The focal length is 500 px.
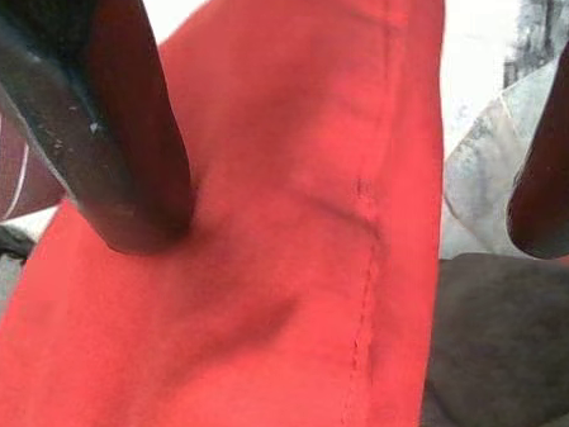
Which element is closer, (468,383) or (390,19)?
(390,19)

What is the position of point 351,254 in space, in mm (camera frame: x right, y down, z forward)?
(11, 7, 81)

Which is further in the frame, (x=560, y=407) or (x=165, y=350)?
(x=560, y=407)

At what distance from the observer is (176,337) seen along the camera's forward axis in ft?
0.268

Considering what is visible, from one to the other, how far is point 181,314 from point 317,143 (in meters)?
0.040

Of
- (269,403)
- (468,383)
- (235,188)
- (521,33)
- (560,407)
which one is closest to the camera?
(269,403)

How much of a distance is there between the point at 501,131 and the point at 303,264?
733 mm

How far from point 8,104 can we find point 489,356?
454mm

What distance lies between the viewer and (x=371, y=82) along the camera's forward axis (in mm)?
105

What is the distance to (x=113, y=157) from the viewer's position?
66mm

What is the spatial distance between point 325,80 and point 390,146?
0.065 ft

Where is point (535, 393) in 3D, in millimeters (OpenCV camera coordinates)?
(192, 137, 361)

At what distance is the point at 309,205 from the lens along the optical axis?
84 mm

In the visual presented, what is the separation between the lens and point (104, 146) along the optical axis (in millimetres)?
64

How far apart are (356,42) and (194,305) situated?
0.209 ft

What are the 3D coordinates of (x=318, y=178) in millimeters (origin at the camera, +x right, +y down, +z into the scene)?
(6, -6, 88)

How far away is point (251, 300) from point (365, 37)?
6.3 centimetres

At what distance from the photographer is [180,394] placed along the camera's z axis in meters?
0.075

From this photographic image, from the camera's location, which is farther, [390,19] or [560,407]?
[560,407]

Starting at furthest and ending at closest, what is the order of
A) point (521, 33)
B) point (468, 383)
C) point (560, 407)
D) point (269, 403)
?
point (521, 33) > point (468, 383) > point (560, 407) > point (269, 403)

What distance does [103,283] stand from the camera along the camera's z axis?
102mm

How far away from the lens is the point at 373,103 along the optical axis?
0.104 metres

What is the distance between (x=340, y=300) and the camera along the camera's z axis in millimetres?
78
